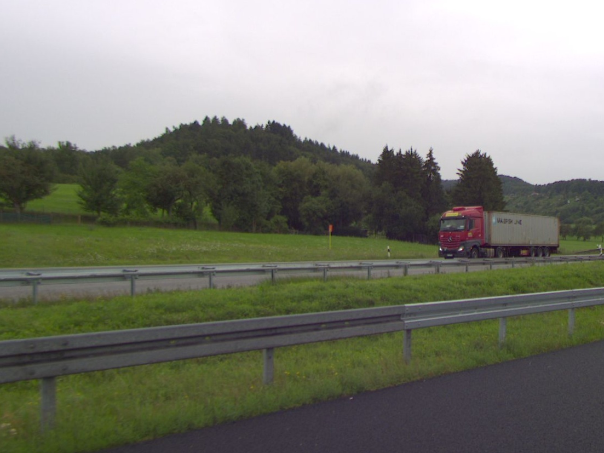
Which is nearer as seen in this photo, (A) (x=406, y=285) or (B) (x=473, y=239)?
(A) (x=406, y=285)

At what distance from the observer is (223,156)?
7399 cm

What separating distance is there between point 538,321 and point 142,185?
2272 inches

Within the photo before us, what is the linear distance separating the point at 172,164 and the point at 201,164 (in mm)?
6130

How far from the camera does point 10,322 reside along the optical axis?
311 inches

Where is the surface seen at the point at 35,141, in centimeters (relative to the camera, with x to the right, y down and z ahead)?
(-2351, -728, 5214)

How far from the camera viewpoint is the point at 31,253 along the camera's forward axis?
29972mm

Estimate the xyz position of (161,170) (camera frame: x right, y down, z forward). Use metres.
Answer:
(-16.35, -6.32, 66.98)

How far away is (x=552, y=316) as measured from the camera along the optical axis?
10.6m

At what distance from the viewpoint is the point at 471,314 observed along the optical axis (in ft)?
23.7

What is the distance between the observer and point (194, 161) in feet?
233

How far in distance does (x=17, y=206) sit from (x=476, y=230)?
3715 cm

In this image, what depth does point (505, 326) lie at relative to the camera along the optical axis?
30.4 feet

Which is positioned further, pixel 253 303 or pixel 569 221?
pixel 569 221

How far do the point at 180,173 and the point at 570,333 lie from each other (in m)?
58.9

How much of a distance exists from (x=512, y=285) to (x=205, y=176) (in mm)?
58572

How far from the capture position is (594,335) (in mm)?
8644

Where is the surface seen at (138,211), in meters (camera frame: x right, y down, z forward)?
(-17.50, -1.46, 61.71)

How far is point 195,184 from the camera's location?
212 feet

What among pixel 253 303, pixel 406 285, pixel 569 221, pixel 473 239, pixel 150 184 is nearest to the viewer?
pixel 253 303

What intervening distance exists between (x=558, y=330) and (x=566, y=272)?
26.7 feet

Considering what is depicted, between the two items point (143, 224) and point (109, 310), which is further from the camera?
point (143, 224)

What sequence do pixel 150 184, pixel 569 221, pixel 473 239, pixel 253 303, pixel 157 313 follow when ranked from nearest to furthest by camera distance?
1. pixel 157 313
2. pixel 253 303
3. pixel 473 239
4. pixel 569 221
5. pixel 150 184
